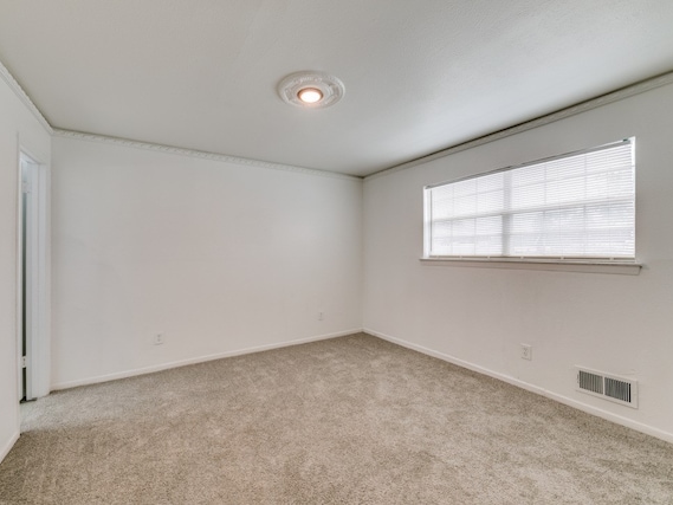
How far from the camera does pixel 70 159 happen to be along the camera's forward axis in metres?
2.66

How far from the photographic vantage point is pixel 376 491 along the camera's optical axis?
1.57 m

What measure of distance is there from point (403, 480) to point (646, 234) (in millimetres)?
2247

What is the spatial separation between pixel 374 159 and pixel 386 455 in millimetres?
3035

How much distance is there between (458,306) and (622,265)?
140 cm

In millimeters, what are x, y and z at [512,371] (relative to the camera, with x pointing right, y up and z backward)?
(1608, -1098, -2894)

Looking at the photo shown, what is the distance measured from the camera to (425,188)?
3747 mm

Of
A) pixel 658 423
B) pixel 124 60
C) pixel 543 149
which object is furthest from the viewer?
pixel 543 149

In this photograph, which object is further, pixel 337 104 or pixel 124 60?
pixel 337 104

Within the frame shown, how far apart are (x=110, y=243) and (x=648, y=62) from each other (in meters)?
4.28

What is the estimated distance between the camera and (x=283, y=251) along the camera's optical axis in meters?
3.91

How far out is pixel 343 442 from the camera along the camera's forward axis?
1.96m

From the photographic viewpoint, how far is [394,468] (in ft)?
5.73

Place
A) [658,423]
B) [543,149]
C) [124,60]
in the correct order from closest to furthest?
[124,60] → [658,423] → [543,149]

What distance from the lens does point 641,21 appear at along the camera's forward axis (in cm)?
158

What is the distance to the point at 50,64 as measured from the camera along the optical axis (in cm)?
173

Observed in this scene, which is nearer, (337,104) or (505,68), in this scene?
(505,68)

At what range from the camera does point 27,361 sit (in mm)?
2419

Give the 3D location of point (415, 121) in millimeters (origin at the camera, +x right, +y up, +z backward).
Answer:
(675, 1137, -2675)

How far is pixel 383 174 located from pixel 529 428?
3.19 meters

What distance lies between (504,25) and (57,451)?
348 cm

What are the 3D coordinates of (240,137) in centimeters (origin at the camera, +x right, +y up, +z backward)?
(-95, 113, -294)
